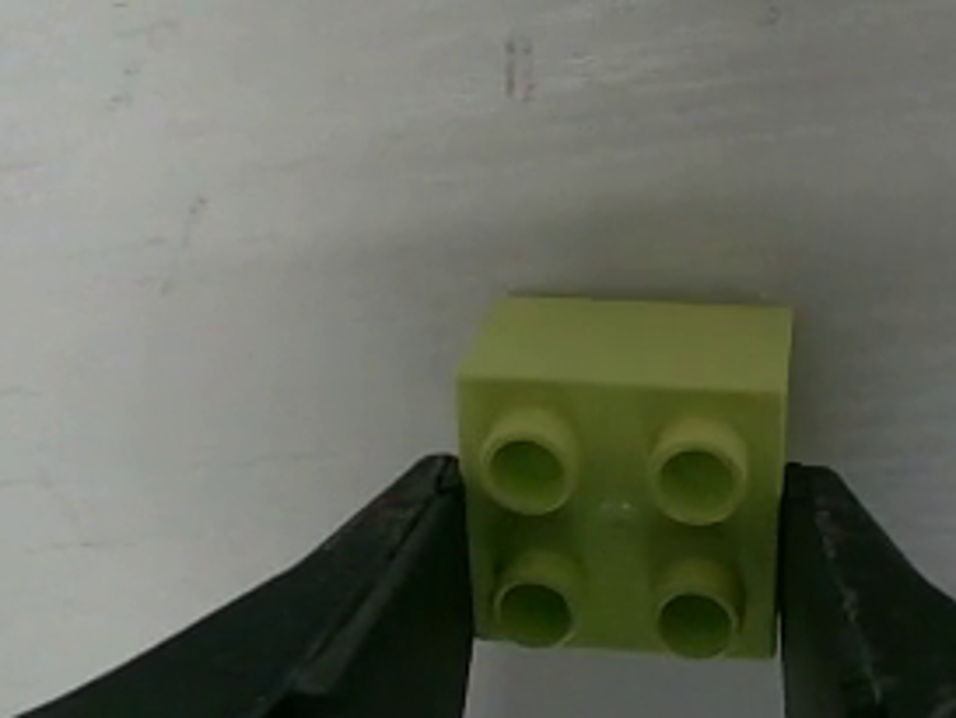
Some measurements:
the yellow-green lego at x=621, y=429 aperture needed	3.0 cm.
